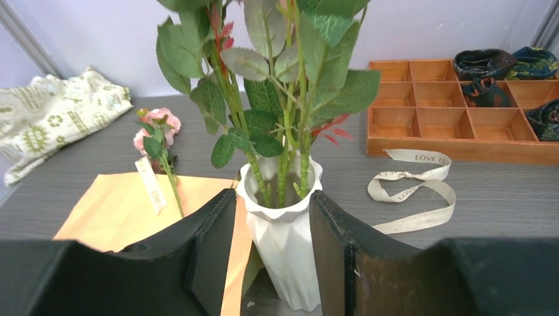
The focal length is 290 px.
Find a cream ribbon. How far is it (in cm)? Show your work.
Pixel: (432, 218)
Opposite edges: (369, 194), (446, 184)
Size in pixels = sqrt((446 - 369)**2 + (194 - 184)**2) = 78 px
Actual size ~ 11.9 cm
Depth = focal length * actual size / size in pixels = 290 * 11.9 / 78 = 44.2 cm
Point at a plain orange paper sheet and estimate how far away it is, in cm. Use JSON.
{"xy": [113, 220], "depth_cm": 52.6}
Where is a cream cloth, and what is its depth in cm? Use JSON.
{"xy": [57, 110], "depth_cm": 68.5}
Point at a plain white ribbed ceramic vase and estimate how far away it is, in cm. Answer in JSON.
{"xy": [278, 225], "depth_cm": 22.6}
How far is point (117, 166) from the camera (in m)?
0.626
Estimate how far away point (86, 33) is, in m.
0.705
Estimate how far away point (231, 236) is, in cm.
13.5
